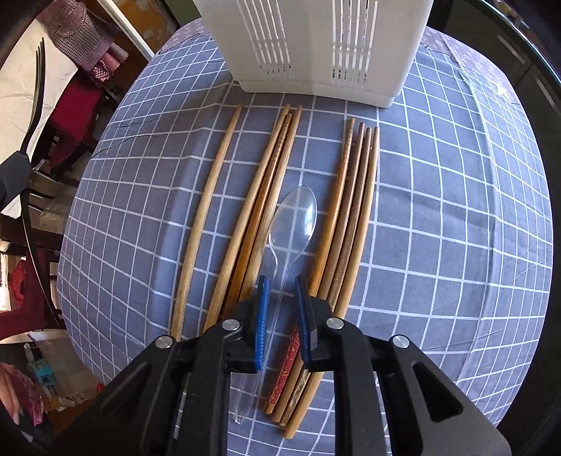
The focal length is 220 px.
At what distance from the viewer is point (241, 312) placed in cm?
9.1

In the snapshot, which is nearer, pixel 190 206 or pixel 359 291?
pixel 359 291

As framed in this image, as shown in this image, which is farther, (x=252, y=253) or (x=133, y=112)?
(x=133, y=112)

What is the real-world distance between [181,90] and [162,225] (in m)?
0.154

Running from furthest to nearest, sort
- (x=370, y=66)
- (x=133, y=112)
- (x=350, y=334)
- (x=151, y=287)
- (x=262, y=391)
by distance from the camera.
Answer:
(x=133, y=112)
(x=151, y=287)
(x=262, y=391)
(x=370, y=66)
(x=350, y=334)

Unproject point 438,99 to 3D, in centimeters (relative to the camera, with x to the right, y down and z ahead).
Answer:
(15.4, -12.7, 13.4)

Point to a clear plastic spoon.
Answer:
[292, 224]

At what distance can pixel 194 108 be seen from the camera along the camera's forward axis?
0.567 ft

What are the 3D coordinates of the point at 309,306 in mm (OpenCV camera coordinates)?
(14, 34, 94)

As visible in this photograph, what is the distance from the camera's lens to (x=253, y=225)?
5.55 inches

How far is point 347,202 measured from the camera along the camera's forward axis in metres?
0.133

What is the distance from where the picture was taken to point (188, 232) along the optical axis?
0.151 metres

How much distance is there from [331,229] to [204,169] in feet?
0.344

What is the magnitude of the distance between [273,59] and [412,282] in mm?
181

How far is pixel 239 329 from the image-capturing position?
0.078 metres

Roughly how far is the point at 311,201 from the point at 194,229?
0.083 m

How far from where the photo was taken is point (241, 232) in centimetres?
14.1

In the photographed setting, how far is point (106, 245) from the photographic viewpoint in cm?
16.7
